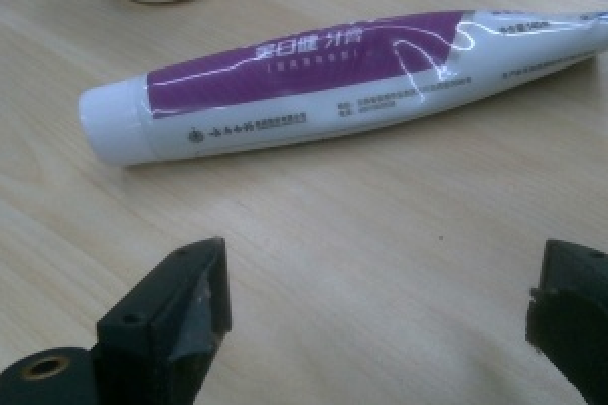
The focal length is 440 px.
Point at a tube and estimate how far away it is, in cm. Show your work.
Location: (349, 77)
Opposite edges: (373, 22), (395, 124)
Span in the image = sqrt((395 - 373)**2 + (124 - 22)**2) = 104 px
True span ~ 3.5 cm
Depth = focal length * true span / span in the image = 440 * 3.5 / 104 = 14.8 cm
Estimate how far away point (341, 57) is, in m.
0.145
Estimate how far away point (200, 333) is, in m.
0.078
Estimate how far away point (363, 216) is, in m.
0.146
